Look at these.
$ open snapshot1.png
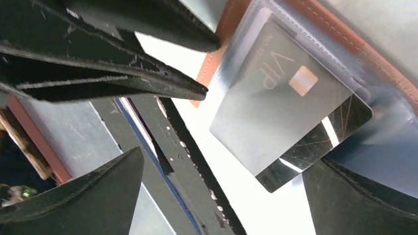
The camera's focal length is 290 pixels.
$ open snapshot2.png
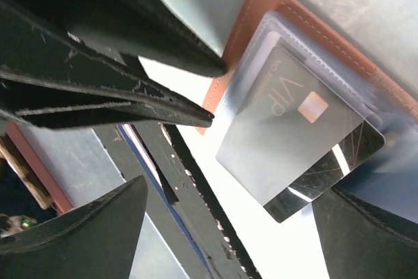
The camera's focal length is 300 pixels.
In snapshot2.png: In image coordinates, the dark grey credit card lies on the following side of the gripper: right.
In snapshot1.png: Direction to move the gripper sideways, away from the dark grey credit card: left.
